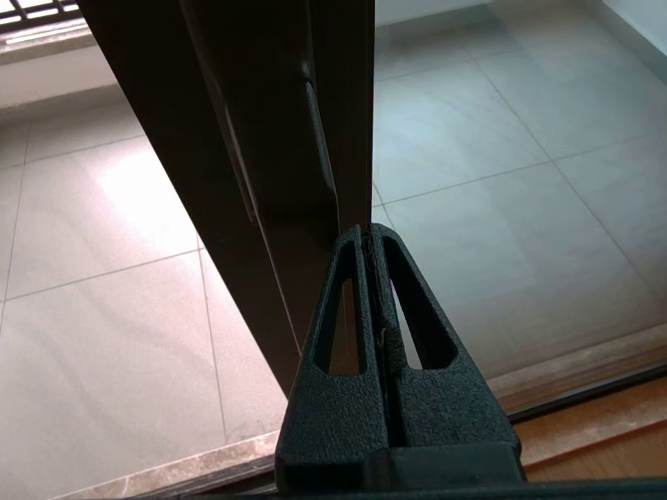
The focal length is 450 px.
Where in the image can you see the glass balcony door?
(272, 139)

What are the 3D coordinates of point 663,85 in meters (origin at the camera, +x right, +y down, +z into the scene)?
(1.191, -0.596, 1.598)

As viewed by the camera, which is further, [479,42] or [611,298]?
[479,42]

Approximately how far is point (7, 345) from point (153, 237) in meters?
0.488

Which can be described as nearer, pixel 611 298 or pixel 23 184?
pixel 611 298

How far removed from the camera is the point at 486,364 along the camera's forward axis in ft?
3.774

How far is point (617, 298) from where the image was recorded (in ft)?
4.021

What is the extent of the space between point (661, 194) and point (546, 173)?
35.0 cm

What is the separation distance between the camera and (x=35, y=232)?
139.1 cm

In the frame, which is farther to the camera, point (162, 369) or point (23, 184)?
point (23, 184)

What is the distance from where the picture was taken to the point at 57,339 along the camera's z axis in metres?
1.218

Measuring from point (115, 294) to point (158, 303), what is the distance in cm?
14.2

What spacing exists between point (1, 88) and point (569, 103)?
1.976 meters

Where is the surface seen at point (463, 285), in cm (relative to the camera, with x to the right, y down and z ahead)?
(36.7, 10.1, 125.5)

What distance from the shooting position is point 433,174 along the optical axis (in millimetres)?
1426

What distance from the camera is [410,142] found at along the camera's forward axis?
1.492m

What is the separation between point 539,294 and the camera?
4.067 feet

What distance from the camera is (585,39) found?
5.604 ft
